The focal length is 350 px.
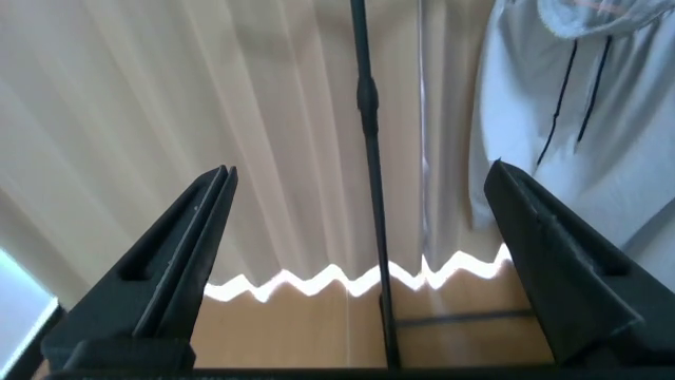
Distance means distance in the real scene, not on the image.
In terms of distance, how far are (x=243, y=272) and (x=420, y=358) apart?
24.91 inches

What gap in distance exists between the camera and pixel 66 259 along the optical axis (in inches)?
44.86

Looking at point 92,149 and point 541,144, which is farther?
point 92,149

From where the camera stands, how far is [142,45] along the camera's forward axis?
687 mm

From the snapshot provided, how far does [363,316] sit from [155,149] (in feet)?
2.537

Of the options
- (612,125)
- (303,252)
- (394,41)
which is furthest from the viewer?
(303,252)

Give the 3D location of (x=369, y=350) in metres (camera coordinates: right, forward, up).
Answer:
(0.103, 1.008, -0.478)

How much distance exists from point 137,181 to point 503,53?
0.887 metres

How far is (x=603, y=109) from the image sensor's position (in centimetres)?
43.3

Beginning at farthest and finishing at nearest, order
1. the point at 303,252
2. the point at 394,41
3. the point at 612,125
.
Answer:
the point at 303,252 > the point at 394,41 > the point at 612,125

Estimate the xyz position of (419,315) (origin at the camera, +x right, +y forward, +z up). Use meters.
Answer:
(0.263, 1.065, -0.392)

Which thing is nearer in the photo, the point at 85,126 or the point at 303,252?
the point at 85,126

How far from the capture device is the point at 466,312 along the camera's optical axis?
41.20 inches

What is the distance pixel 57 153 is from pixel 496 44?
0.999 meters

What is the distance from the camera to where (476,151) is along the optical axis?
2.178ft

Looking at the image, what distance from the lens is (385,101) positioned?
29.85 inches

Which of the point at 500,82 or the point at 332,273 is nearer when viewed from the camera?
the point at 500,82

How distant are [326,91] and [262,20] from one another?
0.607ft

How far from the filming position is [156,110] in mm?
775

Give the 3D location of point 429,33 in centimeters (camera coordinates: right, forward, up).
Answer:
(17.9, 64.5, 29.3)

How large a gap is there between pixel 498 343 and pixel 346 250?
510mm

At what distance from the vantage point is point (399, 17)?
2.104 feet

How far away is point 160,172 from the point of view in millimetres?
889
